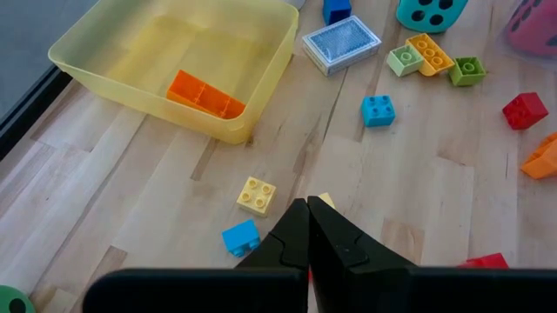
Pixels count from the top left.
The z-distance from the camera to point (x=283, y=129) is 35.2cm.
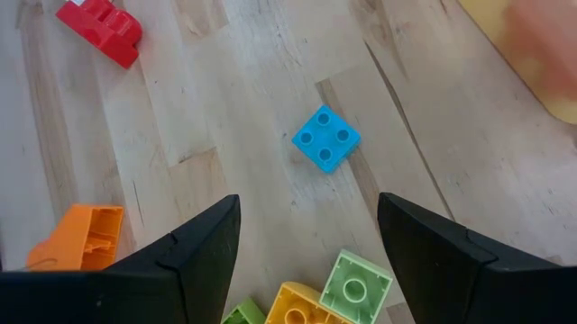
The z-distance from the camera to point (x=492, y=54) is 18.6cm.
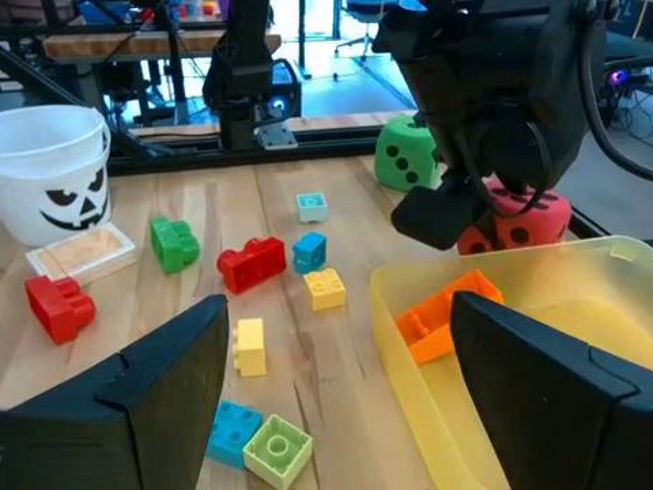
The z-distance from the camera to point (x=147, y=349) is 7.4cm.
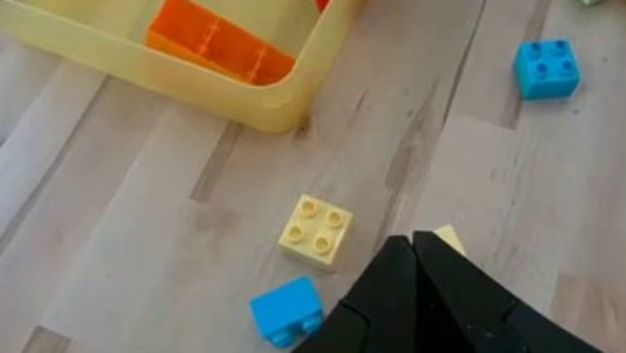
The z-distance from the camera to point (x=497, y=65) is 35.1cm.
